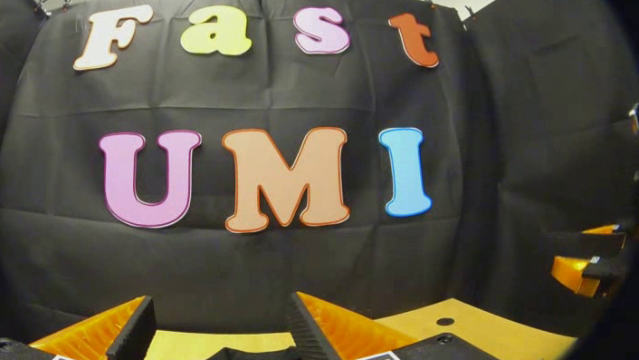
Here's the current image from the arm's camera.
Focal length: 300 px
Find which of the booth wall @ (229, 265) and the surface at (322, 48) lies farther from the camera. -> the surface at (322, 48)
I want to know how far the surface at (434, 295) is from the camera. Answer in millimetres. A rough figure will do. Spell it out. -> eight hundred twenty-seven millimetres
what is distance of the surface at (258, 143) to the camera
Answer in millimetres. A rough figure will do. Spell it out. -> seven hundred nineteen millimetres
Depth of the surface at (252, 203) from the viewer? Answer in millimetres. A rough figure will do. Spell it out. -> seven hundred four millimetres
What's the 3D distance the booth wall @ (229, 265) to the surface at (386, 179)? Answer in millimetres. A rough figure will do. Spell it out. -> four hundred ninety-eight millimetres
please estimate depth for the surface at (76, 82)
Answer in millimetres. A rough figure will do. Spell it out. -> six hundred eleven millimetres
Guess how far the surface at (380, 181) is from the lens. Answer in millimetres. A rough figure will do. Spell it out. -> eight hundred four millimetres
